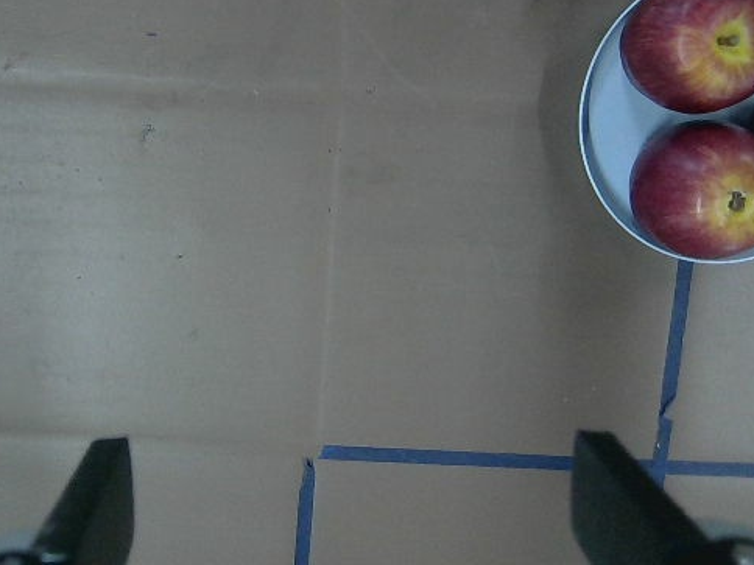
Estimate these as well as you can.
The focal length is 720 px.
how far sideways is the apple at pixel (701, 42) from the tool tip
Use inches. No need to be exact. Answer: right: 8 in
In the direction the gripper is pointing, how far off is the apple at pixel (701, 42)? Use inches. No need to be exact. Answer: 9 in
